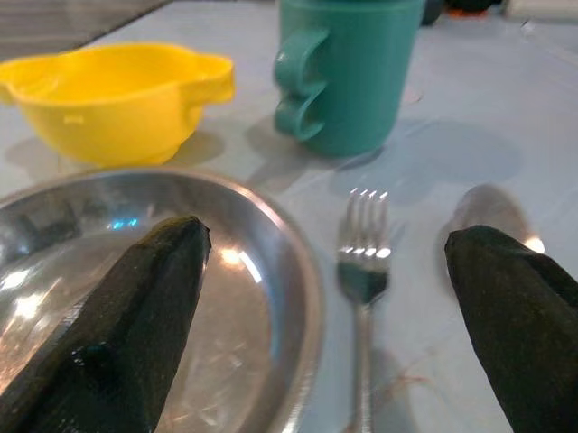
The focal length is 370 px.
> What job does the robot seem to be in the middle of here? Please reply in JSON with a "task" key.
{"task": "arranging or picking up tableware"}
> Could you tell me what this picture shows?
A gripper with two dark fingers is over a pale table holding a shiny metal plate, a fork, a spoon, a green cup and a yellow bowl.
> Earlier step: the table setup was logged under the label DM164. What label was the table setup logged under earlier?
The table setup was logged under the label DM164.
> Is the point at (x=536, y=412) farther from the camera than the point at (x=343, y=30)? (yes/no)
No.
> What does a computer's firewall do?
A firewall monitors network traffic and blocks connections that its rules don't allow.
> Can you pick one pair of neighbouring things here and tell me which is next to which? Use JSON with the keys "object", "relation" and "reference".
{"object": "fork", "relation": "next to", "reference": "metal plate"}
